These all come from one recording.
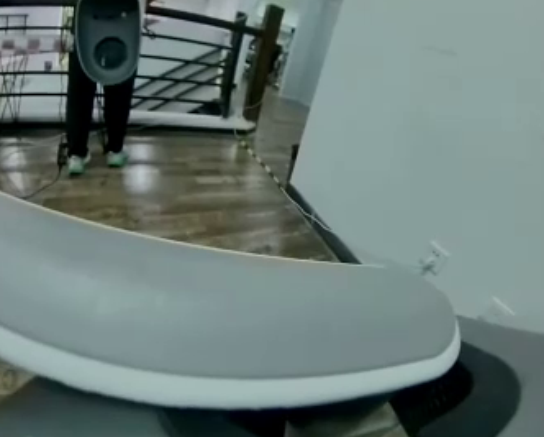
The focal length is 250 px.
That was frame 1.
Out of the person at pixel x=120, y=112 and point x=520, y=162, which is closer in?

point x=520, y=162

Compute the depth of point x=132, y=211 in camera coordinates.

~119.5 cm

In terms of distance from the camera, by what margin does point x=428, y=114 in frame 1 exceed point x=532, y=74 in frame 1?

~32.2 cm

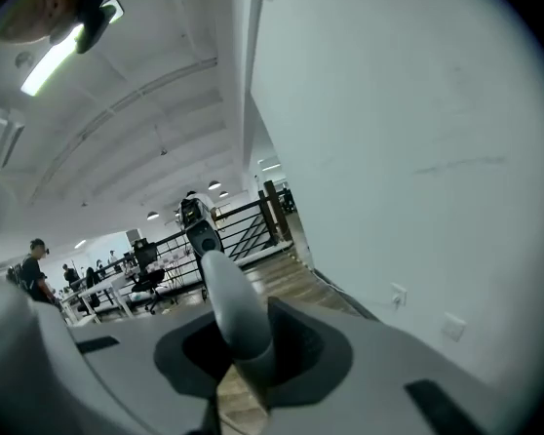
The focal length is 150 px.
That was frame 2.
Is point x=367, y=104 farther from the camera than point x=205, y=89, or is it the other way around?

point x=205, y=89

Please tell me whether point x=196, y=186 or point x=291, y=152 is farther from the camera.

point x=196, y=186

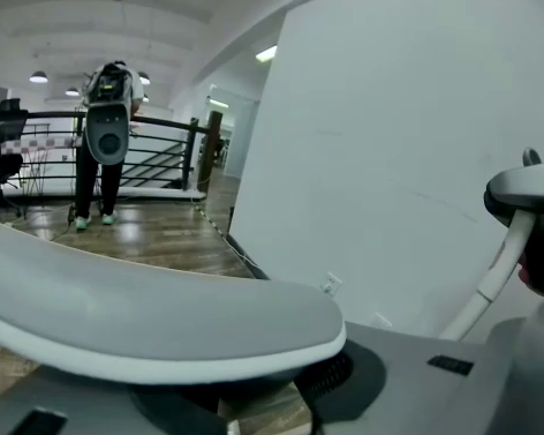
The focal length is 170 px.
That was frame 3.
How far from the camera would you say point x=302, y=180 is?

~90.6 cm

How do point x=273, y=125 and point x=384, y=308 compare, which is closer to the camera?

point x=384, y=308

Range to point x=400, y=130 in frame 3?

~54.7 cm

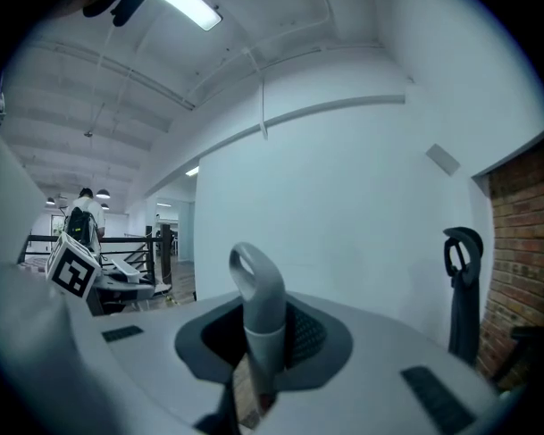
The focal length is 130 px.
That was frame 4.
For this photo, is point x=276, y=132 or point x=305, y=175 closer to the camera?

point x=305, y=175

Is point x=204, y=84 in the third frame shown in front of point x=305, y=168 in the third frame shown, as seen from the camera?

no

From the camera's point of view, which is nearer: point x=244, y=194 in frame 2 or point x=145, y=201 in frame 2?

point x=145, y=201 in frame 2

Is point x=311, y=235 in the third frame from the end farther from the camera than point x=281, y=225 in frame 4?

yes

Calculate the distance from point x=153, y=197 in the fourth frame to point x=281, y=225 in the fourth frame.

~448.7 cm

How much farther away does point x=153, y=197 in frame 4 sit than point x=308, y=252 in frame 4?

~247.2 cm

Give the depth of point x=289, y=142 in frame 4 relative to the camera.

~101.5 cm

